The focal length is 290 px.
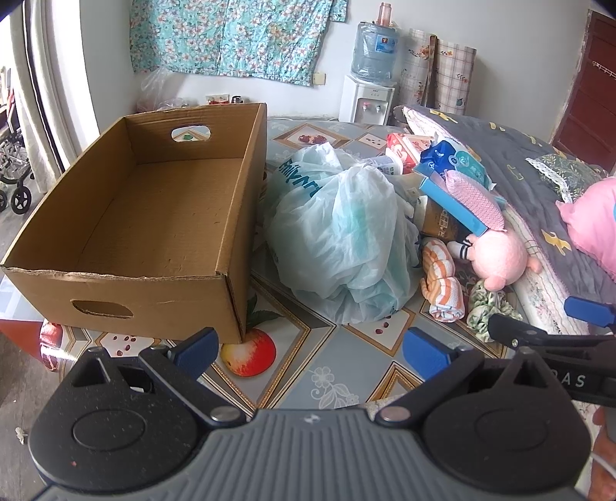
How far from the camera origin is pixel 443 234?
37.5cm

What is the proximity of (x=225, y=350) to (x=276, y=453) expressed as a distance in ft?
0.803

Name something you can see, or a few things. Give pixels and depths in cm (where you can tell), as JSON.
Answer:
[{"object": "water dispenser", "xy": [370, 89]}, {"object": "green floral scrunchie", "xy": [485, 305], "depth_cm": 30.1}, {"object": "pale plastic bag", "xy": [343, 239], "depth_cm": 26.8}, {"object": "pink plush toy", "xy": [501, 258], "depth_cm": 30.9}, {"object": "empty cardboard box", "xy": [146, 216], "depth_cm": 38.2}, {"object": "orange-striped rolled towel", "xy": [443, 281], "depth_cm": 30.4}]

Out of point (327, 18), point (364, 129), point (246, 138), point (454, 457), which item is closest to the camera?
point (454, 457)

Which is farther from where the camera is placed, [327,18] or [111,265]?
[327,18]

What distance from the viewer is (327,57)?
1.478 meters

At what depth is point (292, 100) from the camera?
1688 millimetres

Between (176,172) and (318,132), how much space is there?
1.098ft

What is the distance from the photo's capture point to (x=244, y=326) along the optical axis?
283 millimetres

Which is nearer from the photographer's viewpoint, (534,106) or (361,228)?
(361,228)

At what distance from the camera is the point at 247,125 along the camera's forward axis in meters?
0.455

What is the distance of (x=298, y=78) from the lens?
1563mm

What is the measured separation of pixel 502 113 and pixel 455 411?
2515mm

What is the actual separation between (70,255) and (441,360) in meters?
0.432

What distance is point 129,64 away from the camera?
1.200 metres

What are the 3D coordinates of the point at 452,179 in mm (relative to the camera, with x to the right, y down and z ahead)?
(180, -108, 328)

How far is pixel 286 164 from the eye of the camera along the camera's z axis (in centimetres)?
35.7

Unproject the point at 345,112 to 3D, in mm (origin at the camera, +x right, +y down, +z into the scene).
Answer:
(219, -972, 1673)
